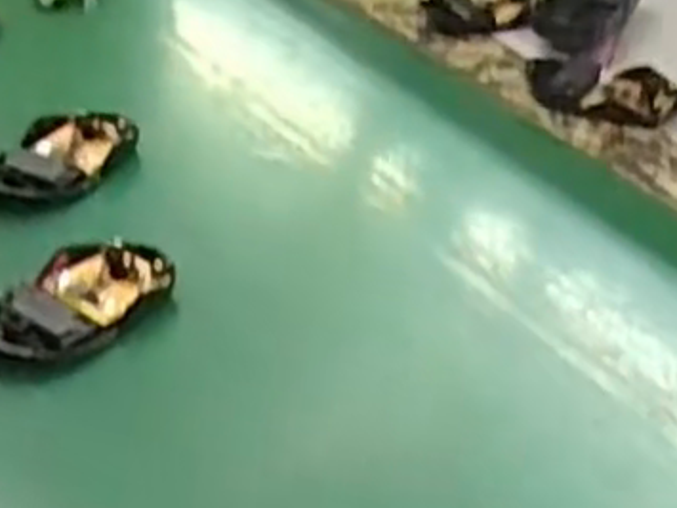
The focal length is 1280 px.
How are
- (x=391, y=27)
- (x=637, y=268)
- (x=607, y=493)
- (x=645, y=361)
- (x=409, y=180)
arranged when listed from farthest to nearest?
(x=391, y=27) > (x=409, y=180) > (x=637, y=268) > (x=645, y=361) > (x=607, y=493)

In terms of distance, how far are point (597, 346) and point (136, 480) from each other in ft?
0.693

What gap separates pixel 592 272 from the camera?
0.622 meters

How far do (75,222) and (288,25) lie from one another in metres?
0.259

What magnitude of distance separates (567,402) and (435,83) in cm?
31.4

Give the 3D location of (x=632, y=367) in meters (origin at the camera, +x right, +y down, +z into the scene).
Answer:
(0.130, 0.050, 0.560)

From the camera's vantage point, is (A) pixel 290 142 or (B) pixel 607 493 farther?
(A) pixel 290 142

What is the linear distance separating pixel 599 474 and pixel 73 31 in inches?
21.65

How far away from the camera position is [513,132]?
2.447 ft

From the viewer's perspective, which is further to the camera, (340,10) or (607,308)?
(340,10)

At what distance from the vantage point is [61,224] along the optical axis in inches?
27.37

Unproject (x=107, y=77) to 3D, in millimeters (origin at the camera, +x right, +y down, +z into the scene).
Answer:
(-150, -115, 842)

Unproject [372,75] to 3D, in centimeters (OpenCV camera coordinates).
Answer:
(2.2, -11.4, 81.7)

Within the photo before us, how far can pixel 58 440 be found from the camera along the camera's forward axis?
1.776 feet

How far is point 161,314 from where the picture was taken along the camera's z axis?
608mm

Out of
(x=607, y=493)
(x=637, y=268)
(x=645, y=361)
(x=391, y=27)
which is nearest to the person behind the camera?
(x=607, y=493)

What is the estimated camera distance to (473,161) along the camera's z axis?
0.717 m

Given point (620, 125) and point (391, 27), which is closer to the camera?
point (620, 125)

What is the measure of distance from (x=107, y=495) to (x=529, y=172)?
0.995ft

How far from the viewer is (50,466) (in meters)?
0.527

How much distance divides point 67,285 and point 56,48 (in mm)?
321

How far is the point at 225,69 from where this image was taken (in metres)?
0.841

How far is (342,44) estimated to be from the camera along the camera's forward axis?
0.853m
